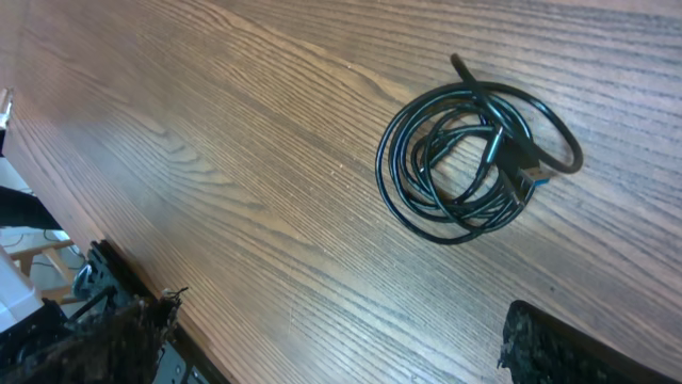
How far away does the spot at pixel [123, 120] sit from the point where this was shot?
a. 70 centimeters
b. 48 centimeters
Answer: b
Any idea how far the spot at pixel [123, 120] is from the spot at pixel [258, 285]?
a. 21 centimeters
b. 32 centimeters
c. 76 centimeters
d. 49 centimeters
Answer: b
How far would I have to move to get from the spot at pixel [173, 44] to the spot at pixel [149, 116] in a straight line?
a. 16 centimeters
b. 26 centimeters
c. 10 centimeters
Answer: c
